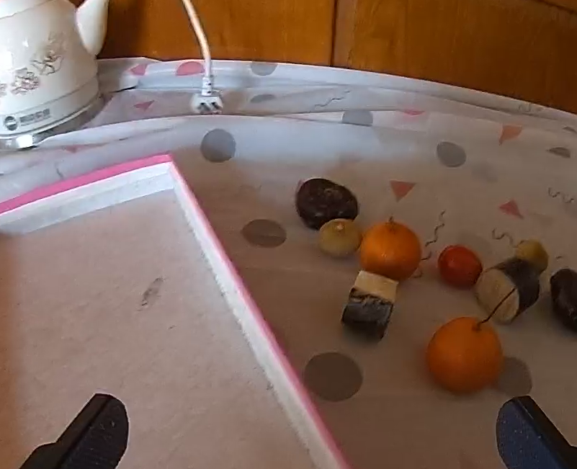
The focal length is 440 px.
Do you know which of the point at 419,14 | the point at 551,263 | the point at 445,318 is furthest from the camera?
the point at 419,14

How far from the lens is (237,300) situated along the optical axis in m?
0.233

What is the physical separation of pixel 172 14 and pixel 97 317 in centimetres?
41.1

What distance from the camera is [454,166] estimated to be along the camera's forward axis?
40.3cm

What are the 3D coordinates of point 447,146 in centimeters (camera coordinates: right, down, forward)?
(15.6, -8.9, 41.4)

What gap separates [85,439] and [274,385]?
0.134 meters

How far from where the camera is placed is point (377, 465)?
0.183 metres

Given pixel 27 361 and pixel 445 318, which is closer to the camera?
pixel 27 361

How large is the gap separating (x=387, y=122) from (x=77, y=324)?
0.326 metres

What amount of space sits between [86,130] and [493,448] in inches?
17.33

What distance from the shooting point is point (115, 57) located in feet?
1.744

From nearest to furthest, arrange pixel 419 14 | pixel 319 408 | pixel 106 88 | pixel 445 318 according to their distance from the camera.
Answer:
1. pixel 319 408
2. pixel 445 318
3. pixel 419 14
4. pixel 106 88

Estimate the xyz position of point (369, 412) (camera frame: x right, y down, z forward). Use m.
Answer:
(0.040, 0.088, 0.206)

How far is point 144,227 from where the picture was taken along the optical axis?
307 millimetres

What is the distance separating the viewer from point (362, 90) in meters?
0.493

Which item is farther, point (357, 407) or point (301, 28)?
point (301, 28)

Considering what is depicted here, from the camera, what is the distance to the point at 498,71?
0.497 m

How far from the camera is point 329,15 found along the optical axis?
19.14 inches

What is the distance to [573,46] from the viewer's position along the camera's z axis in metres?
0.455

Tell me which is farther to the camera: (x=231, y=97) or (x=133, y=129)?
(x=231, y=97)

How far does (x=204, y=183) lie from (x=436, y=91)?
31.8cm

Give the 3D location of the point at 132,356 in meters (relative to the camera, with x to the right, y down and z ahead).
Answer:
(-0.085, 0.065, 0.224)

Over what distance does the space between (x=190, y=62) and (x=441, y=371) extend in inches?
18.05
